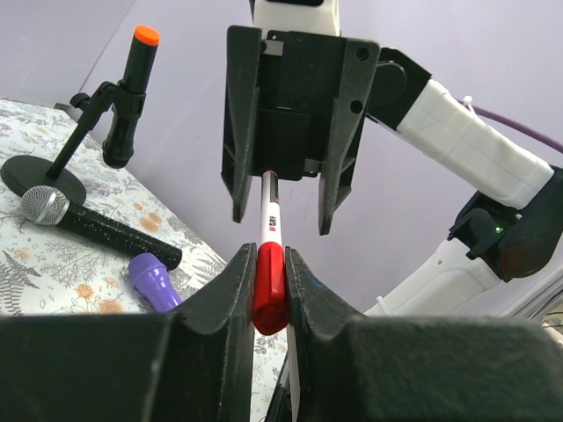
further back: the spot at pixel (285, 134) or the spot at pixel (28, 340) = The spot at pixel (285, 134).
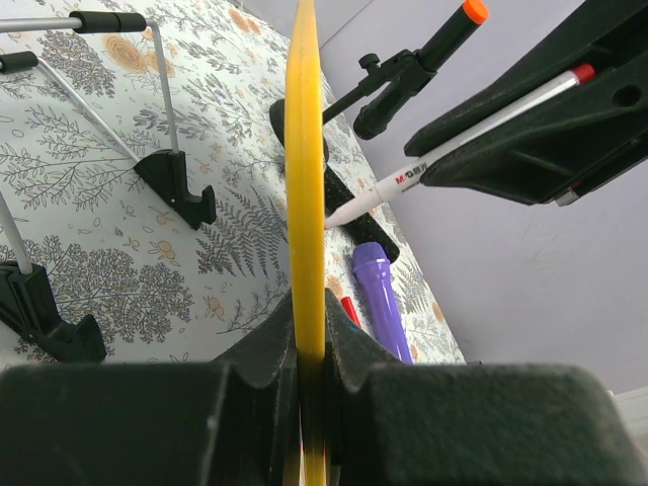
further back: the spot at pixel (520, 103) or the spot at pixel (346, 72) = The spot at pixel (346, 72).
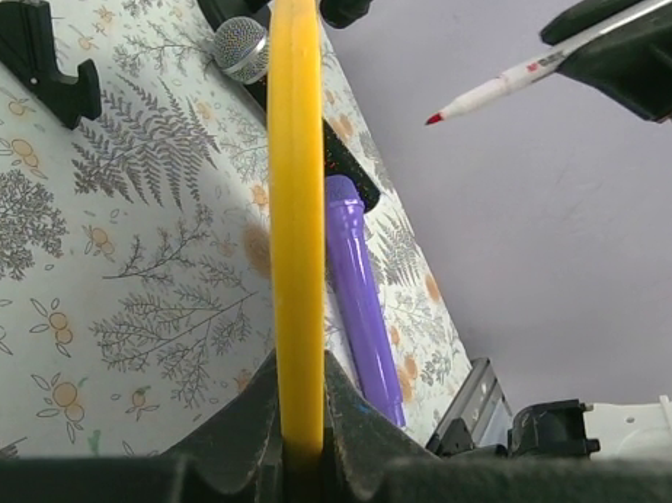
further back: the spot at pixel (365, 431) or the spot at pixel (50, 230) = The spot at pixel (50, 230).
